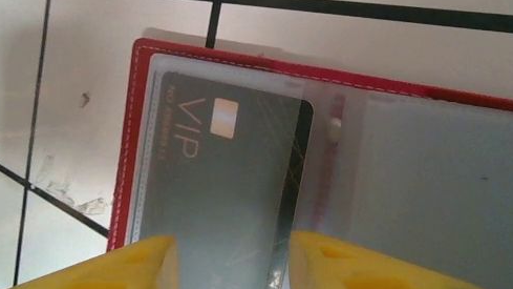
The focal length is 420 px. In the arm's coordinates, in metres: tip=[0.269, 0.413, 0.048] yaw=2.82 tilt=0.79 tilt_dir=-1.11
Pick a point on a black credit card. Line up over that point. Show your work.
Black credit card: at (229, 145)
Spot straight below the gripper: (289, 230)
Gap right in the image ≈ -0.017 m
Gap up in the image ≈ 0.024 m
Image right, in the arm's axes = (cos(yaw), sin(yaw)) = (cos(2.82), sin(2.82)) = (-0.949, 0.316)
Image up, in the arm's axes = (-sin(yaw), cos(yaw)) = (-0.316, -0.949)
Move = gap right * image right + gap up * image up = -0.017 * (-0.949, 0.316) + 0.024 * (-0.316, -0.949) = (0.009, -0.028) m
New position = tip + move = (0.269, 0.413) + (0.009, -0.028) = (0.278, 0.385) m
Length of the move = sqrt(0.009^2 + (-0.028)^2) = 0.029 m
Lined up to begin with (within 0.02 m)? 0.029 >= 0.02, so no
